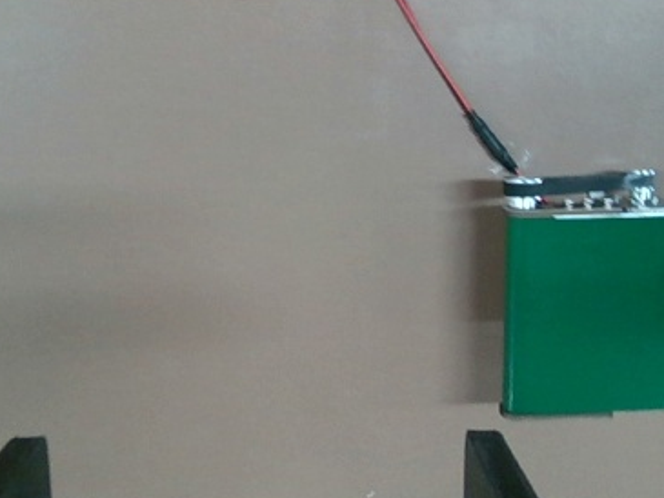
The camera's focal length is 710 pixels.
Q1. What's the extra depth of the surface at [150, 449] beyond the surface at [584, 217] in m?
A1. 0.092

